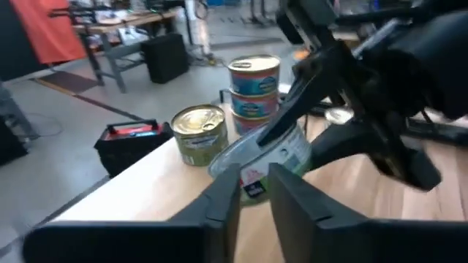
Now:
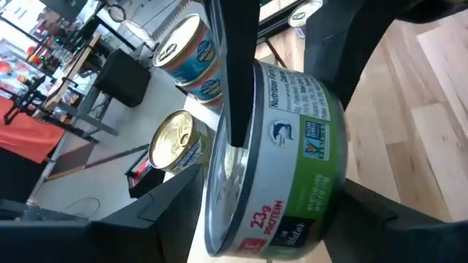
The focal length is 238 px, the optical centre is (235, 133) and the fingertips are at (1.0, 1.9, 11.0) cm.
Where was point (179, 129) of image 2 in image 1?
[208, 118]
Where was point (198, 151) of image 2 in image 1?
[211, 142]
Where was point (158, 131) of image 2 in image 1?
[190, 109]
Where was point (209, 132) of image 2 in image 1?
[226, 136]
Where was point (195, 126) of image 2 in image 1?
[222, 124]
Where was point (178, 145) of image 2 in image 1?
[201, 127]
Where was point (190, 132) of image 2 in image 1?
[216, 125]
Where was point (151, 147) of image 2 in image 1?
[178, 115]
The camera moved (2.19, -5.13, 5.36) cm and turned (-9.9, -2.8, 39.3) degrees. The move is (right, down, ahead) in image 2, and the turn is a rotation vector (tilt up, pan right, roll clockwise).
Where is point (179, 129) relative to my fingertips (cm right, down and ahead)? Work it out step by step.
Same point in image 1: (208, 118)
Lens distortion: small
Corrected for the turn = (208, 118) rotated by (9.9, 2.8, -39.3) degrees = (201, 96)
Shift in y = 96 - 129 = -33 px
Pixels from centre = 96 - 133 = -37 px
Depth = (focal length × move down - pixels from centre × move ahead) / shift = (238 × (-5.13) - (-37) × 5.36) / (-33) = (-1220.94 - (-198.32)) / (-33) = -1022.62 / (-33) = 31.0 cm
Right of the camera = (x - centre x) × depth / focal length = (179 - 235) × 31.0 / 238 = -7.3 cm
Down from the camera = (y - centre y) × depth / focal length = (129 - 133) × 31.0 / 238 = -0.5 cm
From the fingertips = (right, down, depth) - fingertips = (-7.3, -0.5, 31.0) - (1.0, 1.9, 11.0) = (-8.3, -2.4, 20.0) cm
Between the fingers? no
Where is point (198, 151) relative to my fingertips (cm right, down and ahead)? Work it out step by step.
Same point in image 1: (211, 142)
Lens distortion: small
Corrected for the turn = (211, 142) rotated by (9.9, 2.8, -39.3) degrees = (219, 113)
Shift in y = 113 - 151 = -38 px
Pixels from centre = 113 - 133 = -20 px
Depth = (focal length × move down - pixels from centre × move ahead) / shift = (238 × (-5.13) - (-20) × 5.36) / (-38) = (-1220.94 - (-107.2)) / (-38) = -1113.74 / (-38) = 29.3 cm
Right of the camera = (x - centre x) × depth / focal length = (198 - 235) × 29.3 / 238 = -4.6 cm
Down from the camera = (y - centre y) × depth / focal length = (151 - 133) × 29.3 / 238 = 2.2 cm
From the fingertips = (right, down, depth) - fingertips = (-4.6, 2.2, 29.3) - (1.0, 1.9, 11.0) = (-5.6, 0.3, 18.3) cm
Between the fingers? no
